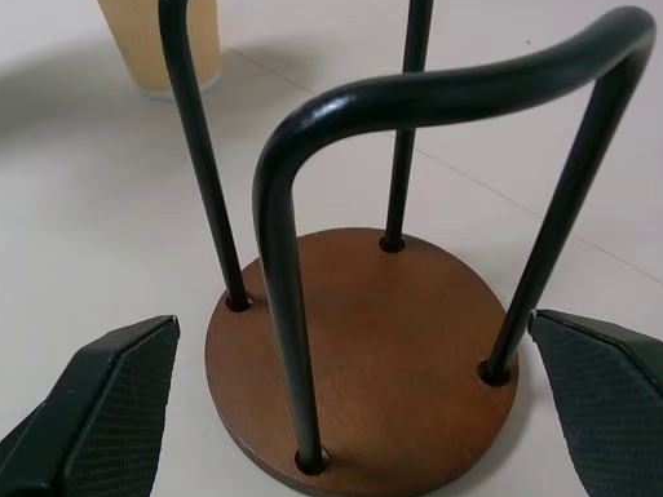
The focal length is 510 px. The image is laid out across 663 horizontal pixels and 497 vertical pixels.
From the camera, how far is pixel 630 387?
7.3 cm

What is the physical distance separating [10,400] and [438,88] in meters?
0.18

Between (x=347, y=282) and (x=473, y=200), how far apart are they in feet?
0.26

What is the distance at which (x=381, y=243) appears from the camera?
0.20 m

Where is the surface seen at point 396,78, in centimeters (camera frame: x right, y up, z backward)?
(0.8, 2.2, -6.6)

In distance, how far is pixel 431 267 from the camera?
198 millimetres

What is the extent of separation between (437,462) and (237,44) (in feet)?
0.96

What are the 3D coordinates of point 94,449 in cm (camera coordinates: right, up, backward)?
(-2.9, -2.5, -6.0)

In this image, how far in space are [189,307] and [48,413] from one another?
131 mm

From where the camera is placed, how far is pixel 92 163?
25.6 centimetres

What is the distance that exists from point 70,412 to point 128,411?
0.037 ft

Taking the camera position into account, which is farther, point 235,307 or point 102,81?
point 102,81

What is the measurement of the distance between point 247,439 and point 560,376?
93 mm

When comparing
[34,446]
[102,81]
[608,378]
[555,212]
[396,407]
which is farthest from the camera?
[102,81]

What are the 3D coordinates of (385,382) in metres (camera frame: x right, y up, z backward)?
(0.017, -0.044, -0.165)

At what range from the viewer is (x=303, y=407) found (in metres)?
0.12

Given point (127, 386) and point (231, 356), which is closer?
point (127, 386)

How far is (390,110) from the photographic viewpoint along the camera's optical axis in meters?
0.07

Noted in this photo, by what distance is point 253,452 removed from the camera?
5.77 inches

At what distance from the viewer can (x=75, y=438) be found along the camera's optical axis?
0.06 metres

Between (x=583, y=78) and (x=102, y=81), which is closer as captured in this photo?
(x=583, y=78)

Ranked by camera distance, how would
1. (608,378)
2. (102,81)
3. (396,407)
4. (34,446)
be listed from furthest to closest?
1. (102,81)
2. (396,407)
3. (608,378)
4. (34,446)

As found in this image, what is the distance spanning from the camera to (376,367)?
0.17 metres
